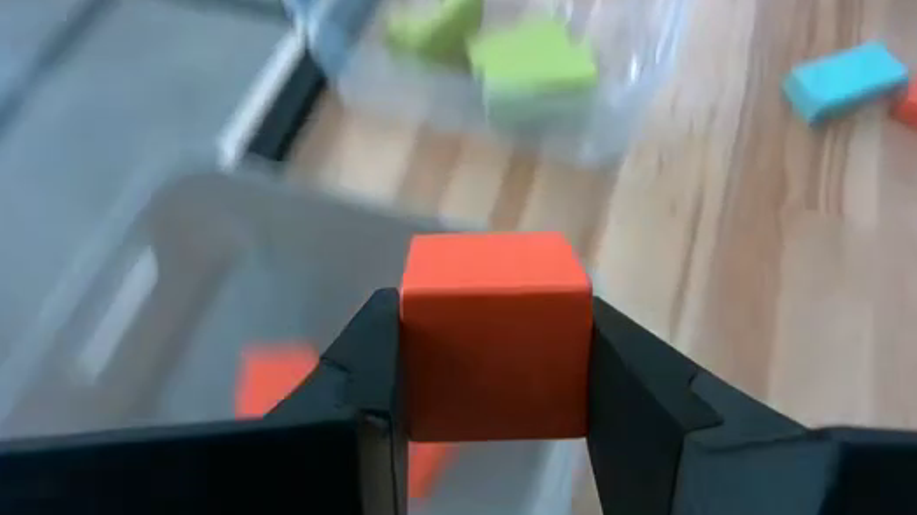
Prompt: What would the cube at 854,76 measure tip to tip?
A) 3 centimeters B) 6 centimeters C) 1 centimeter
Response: B) 6 centimeters

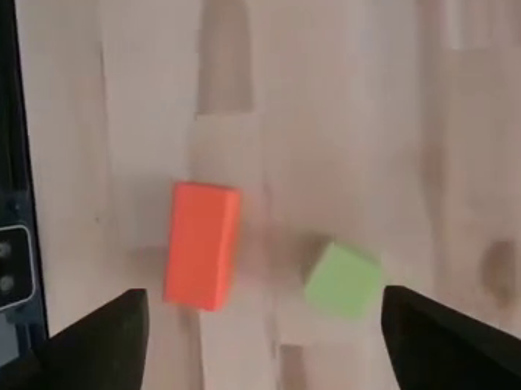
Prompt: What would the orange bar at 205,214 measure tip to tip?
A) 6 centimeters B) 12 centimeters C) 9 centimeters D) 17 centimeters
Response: A) 6 centimeters

